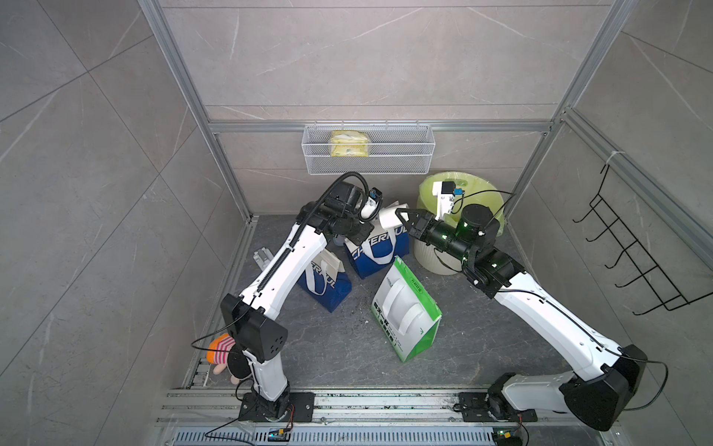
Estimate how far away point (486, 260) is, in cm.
52.5
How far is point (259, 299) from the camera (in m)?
0.460
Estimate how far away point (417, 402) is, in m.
0.764
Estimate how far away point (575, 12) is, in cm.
71.4
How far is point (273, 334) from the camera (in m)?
0.474
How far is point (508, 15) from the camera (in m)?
0.718
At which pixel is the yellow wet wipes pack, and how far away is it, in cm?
(344, 143), 88.8 cm
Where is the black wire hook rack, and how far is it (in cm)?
(651, 275), 65.1 cm
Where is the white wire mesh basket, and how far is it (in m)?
(390, 150), 0.906 m
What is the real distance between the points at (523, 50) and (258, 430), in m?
1.290
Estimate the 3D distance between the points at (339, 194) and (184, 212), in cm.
57.8
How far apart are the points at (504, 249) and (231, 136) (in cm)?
114.6
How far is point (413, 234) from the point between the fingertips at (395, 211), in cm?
10.1
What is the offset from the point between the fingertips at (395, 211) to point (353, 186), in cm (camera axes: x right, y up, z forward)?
-10.1, 4.9, -6.0
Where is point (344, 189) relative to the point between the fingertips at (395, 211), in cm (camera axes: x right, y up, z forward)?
-11.9, 3.9, -7.7
